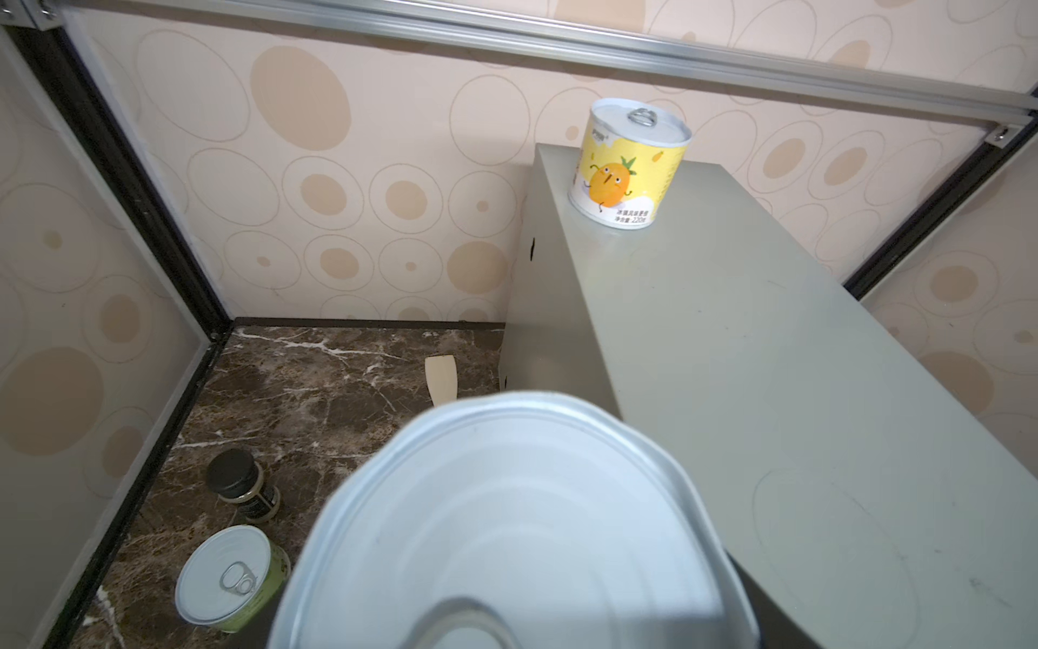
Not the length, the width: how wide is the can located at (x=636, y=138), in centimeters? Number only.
6.7
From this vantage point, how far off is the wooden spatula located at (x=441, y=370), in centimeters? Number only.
59.6
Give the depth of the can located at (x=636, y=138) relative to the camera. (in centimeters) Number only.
23.8
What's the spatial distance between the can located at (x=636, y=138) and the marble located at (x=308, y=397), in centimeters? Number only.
53.0
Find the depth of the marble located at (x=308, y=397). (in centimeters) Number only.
53.5
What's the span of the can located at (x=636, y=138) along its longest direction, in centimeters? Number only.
9.4
